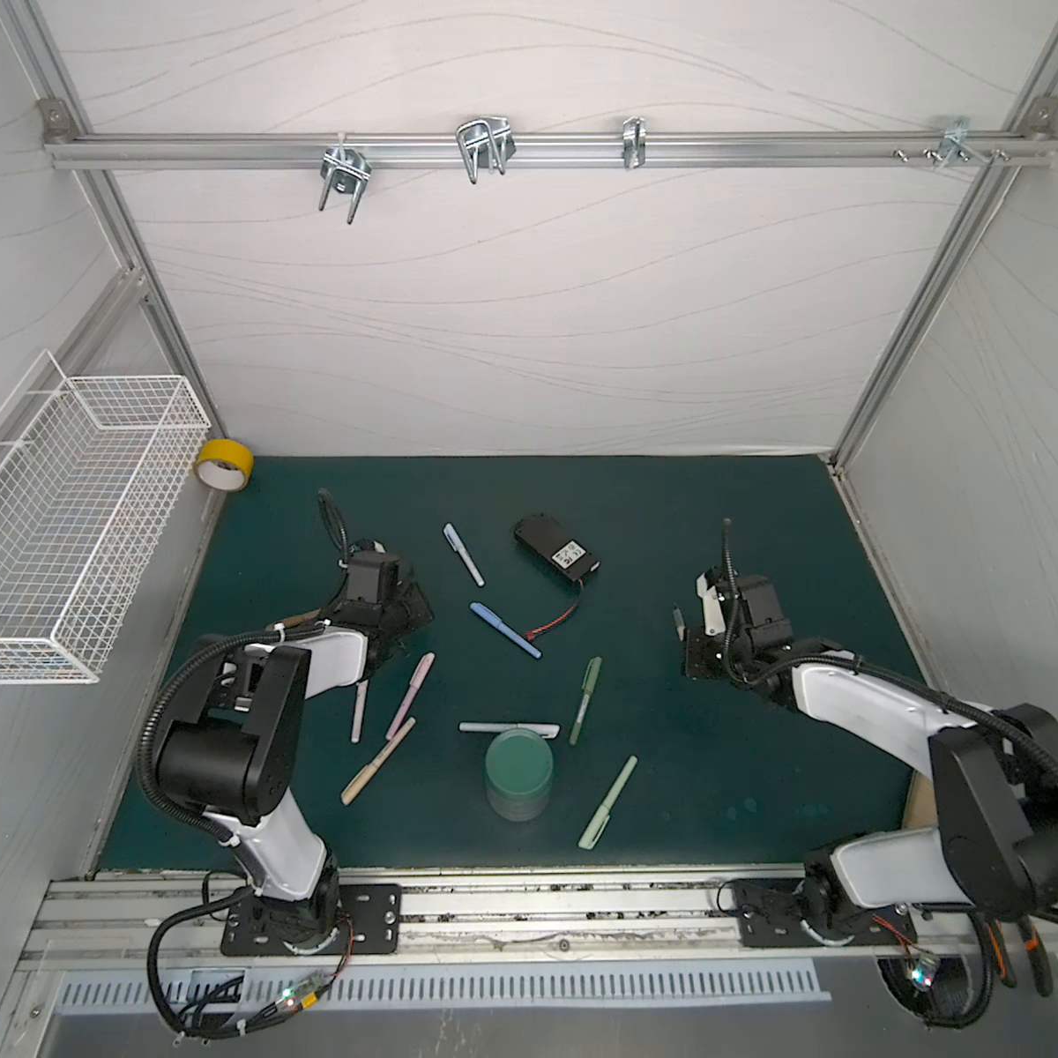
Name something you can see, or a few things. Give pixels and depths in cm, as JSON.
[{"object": "dark green pen", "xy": [589, 679], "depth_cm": 94.2}, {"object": "metal bracket clamp", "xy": [954, 141], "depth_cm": 78.3}, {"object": "white wire basket", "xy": [32, 562], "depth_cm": 69.6}, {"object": "metal hook clamp", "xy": [484, 142], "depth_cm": 78.3}, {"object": "red black wire", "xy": [530, 636], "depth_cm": 99.4}, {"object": "yellow tape roll", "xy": [219, 467], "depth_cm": 121.9}]
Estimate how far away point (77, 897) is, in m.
0.775
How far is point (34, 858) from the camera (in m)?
0.751
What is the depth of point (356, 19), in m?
0.739
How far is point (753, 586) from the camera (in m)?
0.730
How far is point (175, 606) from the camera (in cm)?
107.2
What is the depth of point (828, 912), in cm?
67.0
